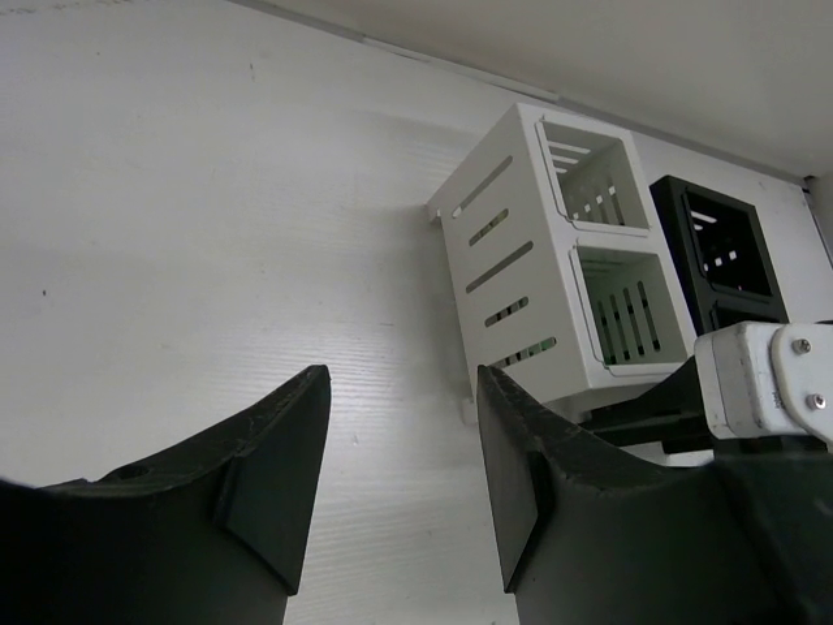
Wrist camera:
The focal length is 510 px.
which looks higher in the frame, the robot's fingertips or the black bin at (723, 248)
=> the black bin at (723, 248)
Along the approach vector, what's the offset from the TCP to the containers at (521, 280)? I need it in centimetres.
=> 14.3 centimetres
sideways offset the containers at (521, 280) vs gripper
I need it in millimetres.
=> 71 millimetres right
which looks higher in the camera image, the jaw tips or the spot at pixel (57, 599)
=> the jaw tips
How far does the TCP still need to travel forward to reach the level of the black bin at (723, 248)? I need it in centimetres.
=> 22.3 centimetres
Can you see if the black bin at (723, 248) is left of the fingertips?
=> no
